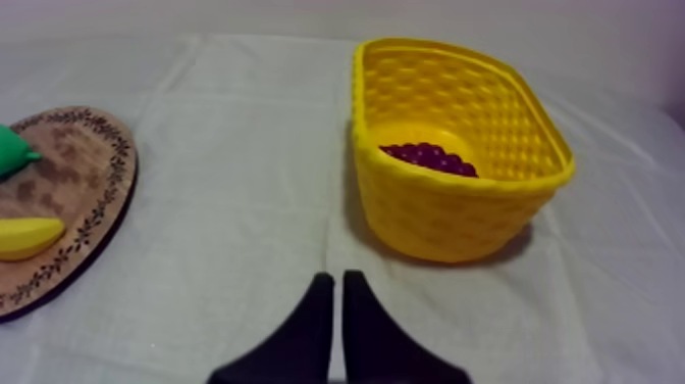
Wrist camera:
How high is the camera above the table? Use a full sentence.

The camera is 26.5 centimetres above the table.

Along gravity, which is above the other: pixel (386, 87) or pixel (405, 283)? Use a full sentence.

The one that's higher is pixel (386, 87).

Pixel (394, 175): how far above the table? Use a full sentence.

Relative to the table, the height of pixel (394, 175) is 9.9 centimetres.

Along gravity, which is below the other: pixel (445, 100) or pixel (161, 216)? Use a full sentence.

The one that's lower is pixel (161, 216).

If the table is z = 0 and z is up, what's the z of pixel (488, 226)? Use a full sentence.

Relative to the table, the height of pixel (488, 226) is 6.2 centimetres.

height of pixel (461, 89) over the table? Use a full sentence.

Measured up from the table, pixel (461, 89) is at 5.5 centimetres.

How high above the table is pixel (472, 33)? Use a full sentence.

Pixel (472, 33) is 3.7 centimetres above the table.

